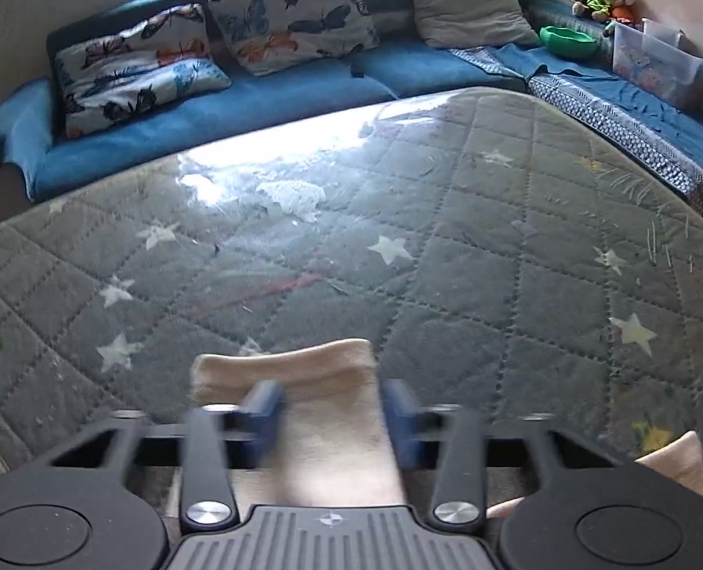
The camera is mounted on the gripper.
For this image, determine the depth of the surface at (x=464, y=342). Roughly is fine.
Roughly 19 cm.
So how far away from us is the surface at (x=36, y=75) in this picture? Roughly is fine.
The depth is 126 cm.
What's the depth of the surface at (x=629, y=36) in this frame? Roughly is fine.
Close to 125 cm.
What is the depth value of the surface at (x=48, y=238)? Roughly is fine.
The depth is 26 cm.
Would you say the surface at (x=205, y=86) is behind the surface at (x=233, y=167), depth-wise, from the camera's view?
Yes.
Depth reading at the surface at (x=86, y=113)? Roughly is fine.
The camera is 113 cm from the surface at (x=86, y=113).
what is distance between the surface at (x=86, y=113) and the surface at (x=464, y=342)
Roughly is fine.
They're about 145 cm apart.
